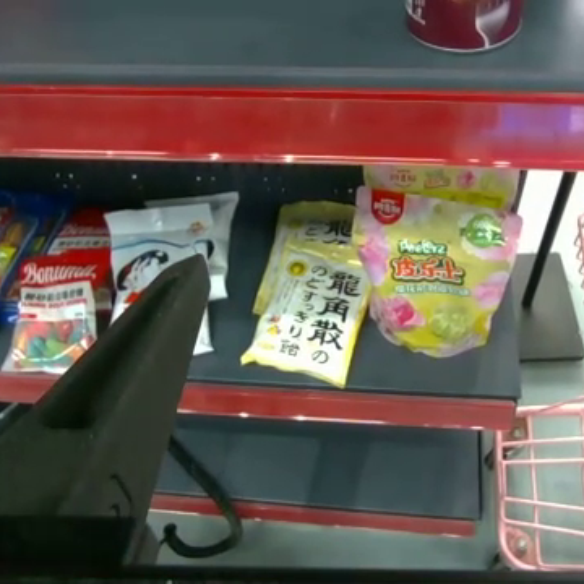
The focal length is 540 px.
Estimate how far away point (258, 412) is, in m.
0.664
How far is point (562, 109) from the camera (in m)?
0.276
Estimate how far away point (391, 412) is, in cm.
64.1
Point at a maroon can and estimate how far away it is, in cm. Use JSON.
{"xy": [459, 25], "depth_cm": 27.8}
